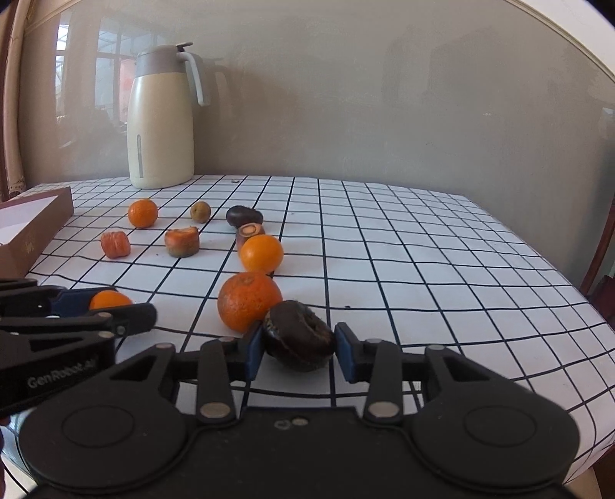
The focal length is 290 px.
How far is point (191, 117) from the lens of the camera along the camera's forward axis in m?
0.466

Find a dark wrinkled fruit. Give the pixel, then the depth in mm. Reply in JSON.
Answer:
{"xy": [298, 336], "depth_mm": 127}

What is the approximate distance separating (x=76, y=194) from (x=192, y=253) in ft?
1.436

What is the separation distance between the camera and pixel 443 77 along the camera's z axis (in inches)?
18.36

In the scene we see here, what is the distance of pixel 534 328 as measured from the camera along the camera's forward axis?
0.193 m

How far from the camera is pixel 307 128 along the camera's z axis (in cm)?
54.2

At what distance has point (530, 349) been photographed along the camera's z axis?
171 millimetres

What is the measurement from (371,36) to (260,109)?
0.928 ft

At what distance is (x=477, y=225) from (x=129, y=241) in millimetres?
515

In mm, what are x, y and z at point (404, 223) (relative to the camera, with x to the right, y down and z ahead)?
(147, -54, 388)

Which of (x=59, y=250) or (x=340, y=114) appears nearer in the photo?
(x=59, y=250)

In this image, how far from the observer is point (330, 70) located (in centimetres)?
48.2

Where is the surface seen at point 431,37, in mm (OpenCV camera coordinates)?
(276, -478, 423)

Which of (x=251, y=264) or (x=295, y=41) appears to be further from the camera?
(x=295, y=41)

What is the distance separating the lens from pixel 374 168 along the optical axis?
1.888 feet

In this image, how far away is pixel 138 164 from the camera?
444 millimetres

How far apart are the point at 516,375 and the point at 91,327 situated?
26.4cm

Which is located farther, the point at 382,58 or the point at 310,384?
the point at 382,58
